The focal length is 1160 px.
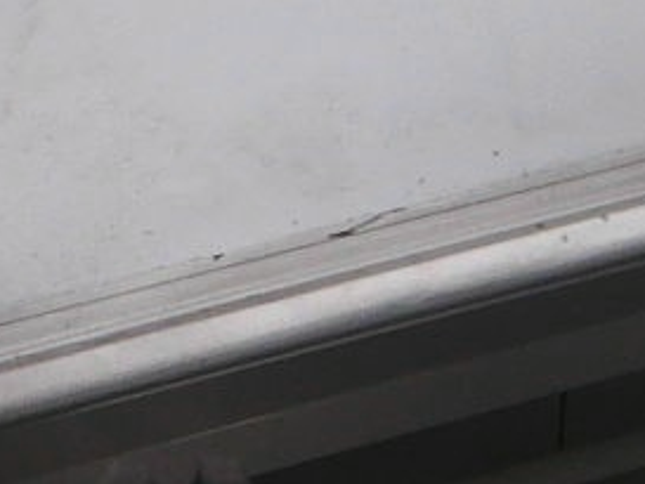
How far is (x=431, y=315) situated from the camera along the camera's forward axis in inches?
8.27

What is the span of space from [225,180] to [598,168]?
0.070 metres

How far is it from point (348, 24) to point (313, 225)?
1.49 inches

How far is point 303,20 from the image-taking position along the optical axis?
214 millimetres

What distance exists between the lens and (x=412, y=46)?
8.59 inches

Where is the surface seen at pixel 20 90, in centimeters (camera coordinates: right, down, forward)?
(-5.3, -2.7, 20.0)

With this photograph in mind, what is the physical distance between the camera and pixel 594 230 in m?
0.219

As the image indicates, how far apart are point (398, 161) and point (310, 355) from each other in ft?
0.129

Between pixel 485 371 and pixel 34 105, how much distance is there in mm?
96

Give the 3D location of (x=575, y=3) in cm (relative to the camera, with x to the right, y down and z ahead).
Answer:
(4.7, -4.5, 22.6)

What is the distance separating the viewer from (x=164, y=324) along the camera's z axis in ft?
0.653

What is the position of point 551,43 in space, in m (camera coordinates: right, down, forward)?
(0.042, -0.037, 0.224)

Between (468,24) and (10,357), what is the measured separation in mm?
104

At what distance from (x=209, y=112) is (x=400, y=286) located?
4.6 cm

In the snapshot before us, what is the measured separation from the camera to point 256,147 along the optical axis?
0.210 meters

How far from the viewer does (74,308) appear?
0.650 ft

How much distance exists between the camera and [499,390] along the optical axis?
226 millimetres

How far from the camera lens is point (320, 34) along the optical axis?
0.214 meters
